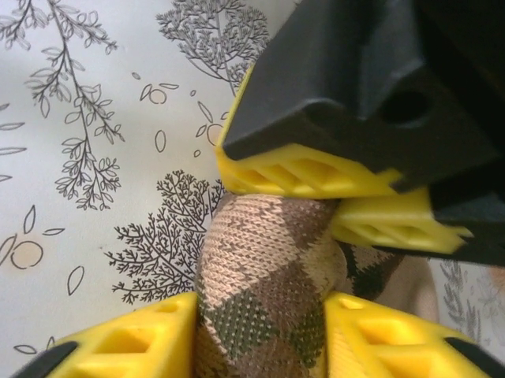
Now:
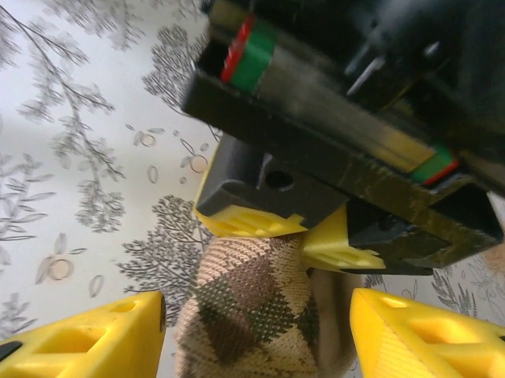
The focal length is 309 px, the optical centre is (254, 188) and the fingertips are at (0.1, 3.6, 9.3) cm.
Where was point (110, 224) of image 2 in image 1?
[100, 200]
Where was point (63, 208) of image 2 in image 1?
[38, 171]
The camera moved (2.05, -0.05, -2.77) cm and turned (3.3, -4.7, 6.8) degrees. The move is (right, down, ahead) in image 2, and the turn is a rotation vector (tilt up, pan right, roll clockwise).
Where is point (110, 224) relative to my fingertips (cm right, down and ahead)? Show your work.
Same point in image 1: (100, 200)
Lens distortion: small
Corrected for the turn = (100, 200) rotated by (-3.3, 4.7, -6.8) degrees = (133, 233)
Disparity in x = 133 − 110 = 23 px
Pixels from centre = 133 − 254 = -121 px
Depth = (focal length × move right − pixels from centre × move ahead) / disparity = (309 × 2.05 − (-121) × (-2.77)) / 23 = (633.45 − 335.17) / 23 = 298.28 / 23 = 13.0 cm
Right of the camera = (x − centre x) × depth / focal length = (110 − 254) × 13.0 / 309 = -6.1 cm
Down from the camera = (y − centre y) × depth / focal length = (224 − 188) × 13.0 / 309 = 1.5 cm
Offset = (right, down, depth) − fingertips = (-6.1, 1.5, 13.0) − (0.1, 3.6, 9.3) = (-6.2, -2.1, 3.7) cm
Would closing now pinch that exact spot? no
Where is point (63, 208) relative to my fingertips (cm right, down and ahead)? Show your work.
Same point in image 1: (38, 171)
Lens distortion: small
Corrected for the turn = (38, 171) rotated by (-3.3, 4.7, -6.8) degrees = (74, 212)
Disparity in x = 74 − 63 = 11 px
Pixels from centre = 74 − 254 = -180 px
Depth = (focal length × move right − pixels from centre × move ahead) / disparity = (309 × 2.05 − (-180) × (-2.77)) / 11 = (633.45 − 498.6) / 11 = 134.85 / 11 = 12.3 cm
Right of the camera = (x − centre x) × depth / focal length = (63 − 254) × 12.3 / 309 = -7.6 cm
Down from the camera = (y − centre y) × depth / focal length = (208 − 188) × 12.3 / 309 = 0.8 cm
Offset = (right, down, depth) − fingertips = (-7.6, 0.8, 12.3) − (0.1, 3.6, 9.3) = (-7.7, -2.8, 3.0) cm
Would closing now pinch that exact spot? no
